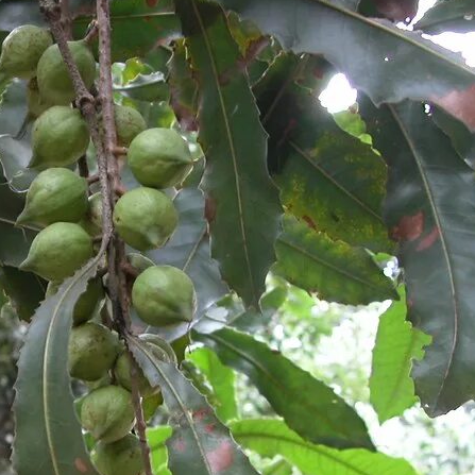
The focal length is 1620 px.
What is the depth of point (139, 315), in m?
0.634
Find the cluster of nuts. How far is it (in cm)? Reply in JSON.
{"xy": [82, 241], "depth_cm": 64.5}
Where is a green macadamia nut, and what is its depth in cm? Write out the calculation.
Location: (58, 251)
Edges: (22, 269), (89, 234)
Size in the image = √((89 − 22)² + (269 − 234)²) = 76 px
True size ≈ 3.0 cm
Distance from the camera = focal length × true size / size in the image = 1620 × 3.0 / 76 = 63.9 cm
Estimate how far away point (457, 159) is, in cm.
71.5
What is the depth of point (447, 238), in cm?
70.6
